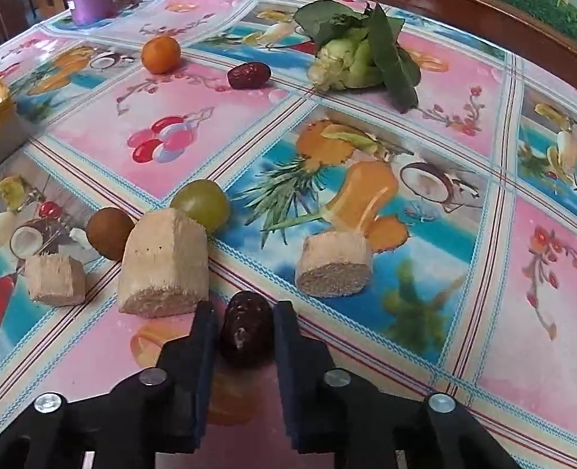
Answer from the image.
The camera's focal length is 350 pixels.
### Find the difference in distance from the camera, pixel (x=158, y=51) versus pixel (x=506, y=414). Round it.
0.11m

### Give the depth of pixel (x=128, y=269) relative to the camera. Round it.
0.11m

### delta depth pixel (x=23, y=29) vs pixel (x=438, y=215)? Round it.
2.20m

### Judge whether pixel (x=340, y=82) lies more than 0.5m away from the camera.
nope

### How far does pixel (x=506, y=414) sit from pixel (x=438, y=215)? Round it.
0.10m

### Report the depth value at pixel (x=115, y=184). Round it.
0.16m

